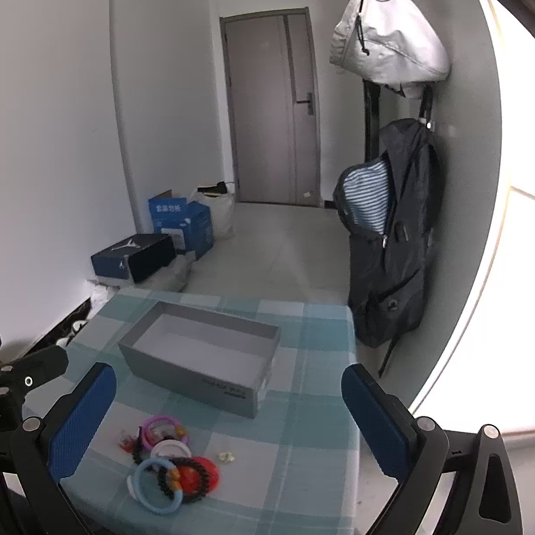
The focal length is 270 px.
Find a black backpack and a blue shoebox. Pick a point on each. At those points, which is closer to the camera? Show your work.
Black backpack: at (387, 199), depth ≈ 43.3 cm
Blue shoebox: at (175, 216), depth ≈ 146.3 cm
Depths: 43.3 < 146.3
Closer to the camera: black backpack
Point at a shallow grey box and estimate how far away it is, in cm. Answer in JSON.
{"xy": [217, 359], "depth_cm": 35.8}
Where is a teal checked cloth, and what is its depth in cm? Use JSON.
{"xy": [287, 493], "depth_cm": 19.6}
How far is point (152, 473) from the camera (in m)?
0.224
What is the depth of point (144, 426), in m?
0.256
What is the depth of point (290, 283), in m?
1.298
